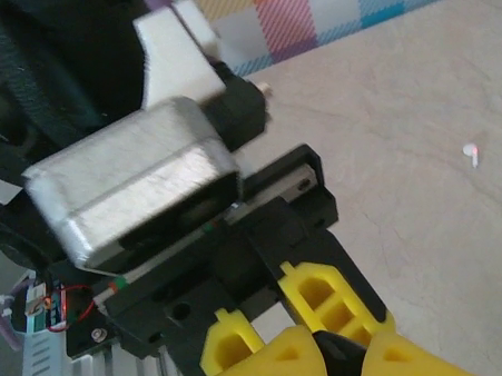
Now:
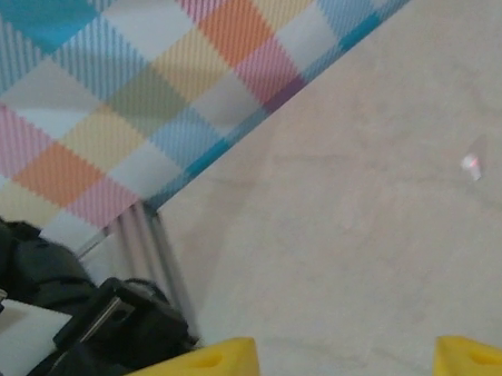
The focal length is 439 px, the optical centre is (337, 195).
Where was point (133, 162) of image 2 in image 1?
hidden
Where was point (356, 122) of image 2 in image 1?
[366, 91]
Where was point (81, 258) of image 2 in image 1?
hidden
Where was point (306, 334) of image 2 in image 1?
hidden
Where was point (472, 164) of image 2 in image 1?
[471, 152]
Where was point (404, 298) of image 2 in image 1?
[383, 255]
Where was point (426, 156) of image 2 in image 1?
[429, 136]
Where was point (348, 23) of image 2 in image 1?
[375, 3]
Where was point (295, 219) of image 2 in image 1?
hidden
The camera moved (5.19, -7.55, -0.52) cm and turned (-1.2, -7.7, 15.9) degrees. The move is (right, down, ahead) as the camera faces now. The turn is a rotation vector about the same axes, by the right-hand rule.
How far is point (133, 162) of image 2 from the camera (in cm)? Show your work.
In image 1: hidden, so can't triangulate
Depth ≈ 70.3 cm
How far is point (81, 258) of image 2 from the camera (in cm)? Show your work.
In image 1: hidden, so can't triangulate
Depth ≈ 72.5 cm
